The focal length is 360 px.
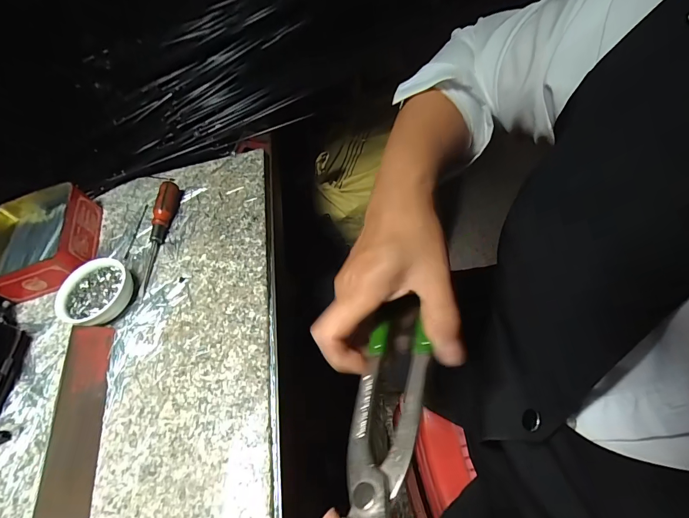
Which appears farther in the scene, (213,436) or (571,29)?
(213,436)

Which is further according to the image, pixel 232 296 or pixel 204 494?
pixel 232 296

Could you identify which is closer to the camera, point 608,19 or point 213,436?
point 608,19

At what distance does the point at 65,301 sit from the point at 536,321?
431 millimetres

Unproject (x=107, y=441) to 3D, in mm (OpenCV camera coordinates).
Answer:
(-202, 155, 308)

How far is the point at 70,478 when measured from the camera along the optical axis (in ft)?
0.942

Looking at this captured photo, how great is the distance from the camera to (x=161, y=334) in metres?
0.358

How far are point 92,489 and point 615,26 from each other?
465 millimetres

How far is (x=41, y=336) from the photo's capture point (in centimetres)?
38.5

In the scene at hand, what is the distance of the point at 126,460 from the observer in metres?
0.297

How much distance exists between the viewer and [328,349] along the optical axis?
22.2 centimetres

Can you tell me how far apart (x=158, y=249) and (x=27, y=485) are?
9.33 inches

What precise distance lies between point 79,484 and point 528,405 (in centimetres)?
34.5

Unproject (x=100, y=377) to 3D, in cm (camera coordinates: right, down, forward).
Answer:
(-22.6, 10.9, 33.5)

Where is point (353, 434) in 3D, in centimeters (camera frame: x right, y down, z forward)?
(0.5, 9.3, 19.2)

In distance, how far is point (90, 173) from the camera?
1.863ft

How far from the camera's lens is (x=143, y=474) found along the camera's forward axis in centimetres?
28.9

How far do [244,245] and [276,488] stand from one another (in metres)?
0.234

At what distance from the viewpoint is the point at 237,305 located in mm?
358

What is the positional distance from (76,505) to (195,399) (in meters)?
0.110

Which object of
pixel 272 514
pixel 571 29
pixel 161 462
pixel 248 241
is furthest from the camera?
pixel 248 241

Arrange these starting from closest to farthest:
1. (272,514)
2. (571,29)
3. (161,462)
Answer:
(571,29), (272,514), (161,462)

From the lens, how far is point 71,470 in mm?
290
